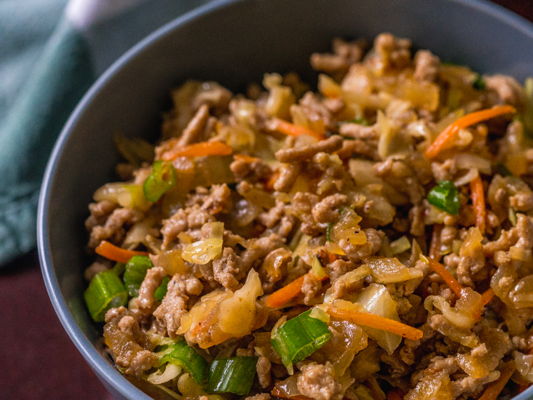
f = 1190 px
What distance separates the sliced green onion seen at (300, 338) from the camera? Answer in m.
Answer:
0.306 metres
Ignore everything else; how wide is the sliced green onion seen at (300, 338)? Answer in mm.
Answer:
10 millimetres
